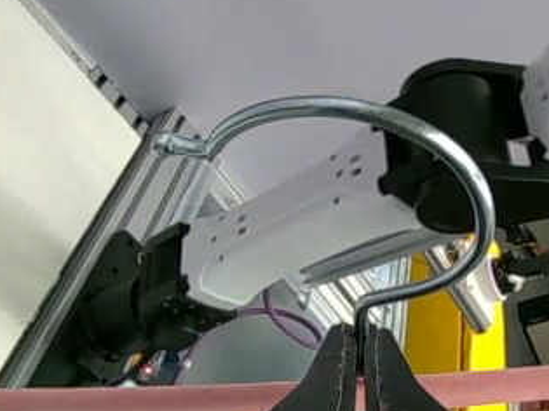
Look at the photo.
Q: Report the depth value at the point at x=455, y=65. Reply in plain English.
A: In this image, the depth of the point at x=455, y=65 is roughly 0.410 metres.
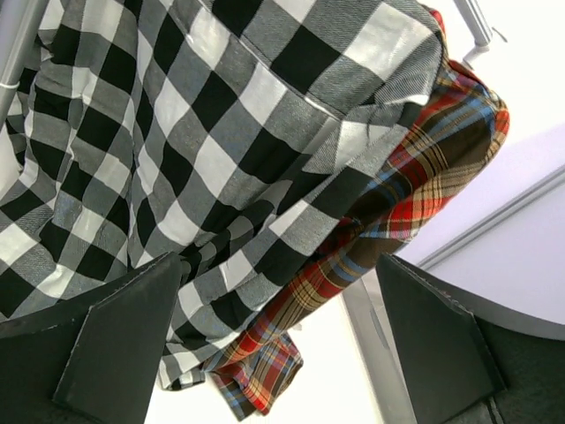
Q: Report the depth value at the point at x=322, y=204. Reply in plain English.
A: In this image, the depth of the point at x=322, y=204 is roughly 0.249 metres.
